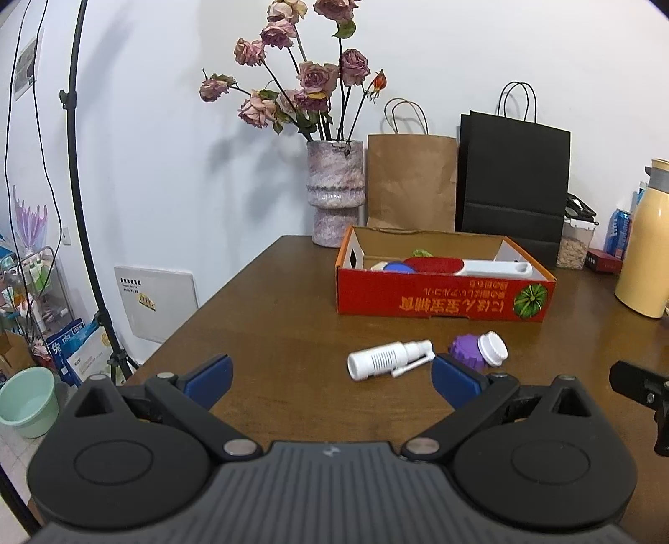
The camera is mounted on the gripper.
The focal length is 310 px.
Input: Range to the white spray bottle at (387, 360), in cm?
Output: 30.7cm
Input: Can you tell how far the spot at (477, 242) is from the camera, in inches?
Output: 23.0in
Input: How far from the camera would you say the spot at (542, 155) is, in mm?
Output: 520mm
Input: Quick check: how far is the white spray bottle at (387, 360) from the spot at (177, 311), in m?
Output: 0.951m
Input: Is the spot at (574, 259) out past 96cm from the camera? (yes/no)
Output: No
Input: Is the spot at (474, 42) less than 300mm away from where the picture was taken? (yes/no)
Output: No
